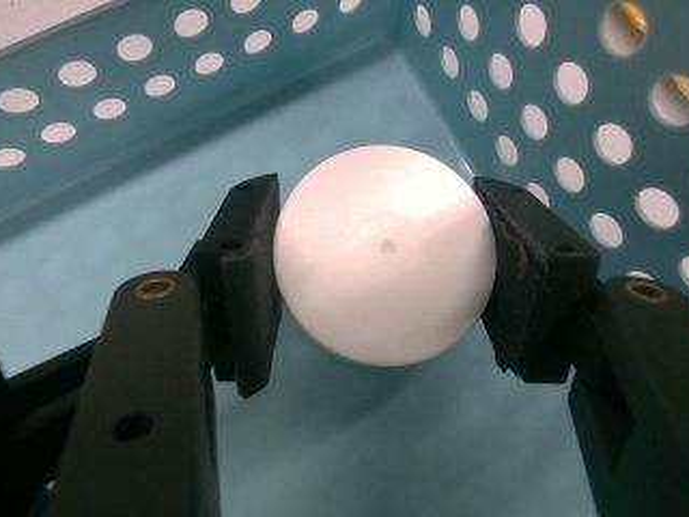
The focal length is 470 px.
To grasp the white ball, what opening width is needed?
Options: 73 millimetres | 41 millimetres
41 millimetres
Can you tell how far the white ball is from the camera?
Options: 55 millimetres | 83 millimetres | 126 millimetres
83 millimetres
